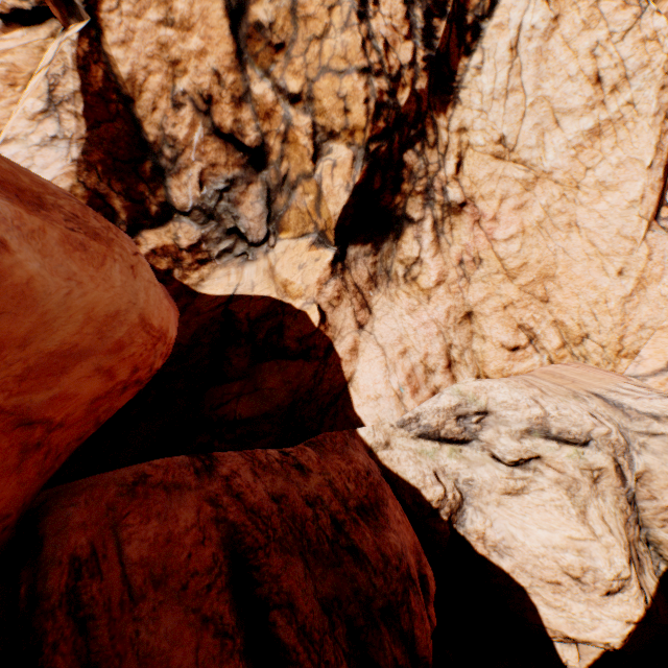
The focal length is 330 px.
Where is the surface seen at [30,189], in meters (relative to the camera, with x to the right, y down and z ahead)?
(-3.59, -1.71, 3.95)

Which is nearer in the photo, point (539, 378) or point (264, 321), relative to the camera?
point (539, 378)

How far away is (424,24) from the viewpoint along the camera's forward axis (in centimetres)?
1176

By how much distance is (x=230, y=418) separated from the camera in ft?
32.7

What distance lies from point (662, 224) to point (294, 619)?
19.0 metres

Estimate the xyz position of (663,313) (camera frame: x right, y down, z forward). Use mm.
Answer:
(12740, -787, 12922)

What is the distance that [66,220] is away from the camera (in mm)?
4180

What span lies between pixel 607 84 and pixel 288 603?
20251 millimetres

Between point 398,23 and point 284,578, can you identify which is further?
point 398,23

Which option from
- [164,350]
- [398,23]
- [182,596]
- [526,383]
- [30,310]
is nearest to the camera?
[30,310]

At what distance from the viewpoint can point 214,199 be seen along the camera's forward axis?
14.2m

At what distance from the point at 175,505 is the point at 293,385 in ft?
17.4

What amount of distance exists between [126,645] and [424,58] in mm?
16563

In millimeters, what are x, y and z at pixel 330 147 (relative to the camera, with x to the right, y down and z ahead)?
(-131, -6676, 11969)

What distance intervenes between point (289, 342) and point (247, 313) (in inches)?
89.0

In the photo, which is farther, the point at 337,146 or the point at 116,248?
the point at 337,146

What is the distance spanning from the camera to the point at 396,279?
13984mm

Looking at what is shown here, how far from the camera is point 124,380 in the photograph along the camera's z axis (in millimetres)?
5684

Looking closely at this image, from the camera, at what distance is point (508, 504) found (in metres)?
8.80

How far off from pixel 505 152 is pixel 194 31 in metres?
12.5

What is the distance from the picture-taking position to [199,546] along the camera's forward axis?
4855mm

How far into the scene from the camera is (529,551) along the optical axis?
8.21m

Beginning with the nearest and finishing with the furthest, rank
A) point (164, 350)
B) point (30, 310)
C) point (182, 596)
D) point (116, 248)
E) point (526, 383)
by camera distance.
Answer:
point (30, 310), point (182, 596), point (116, 248), point (164, 350), point (526, 383)
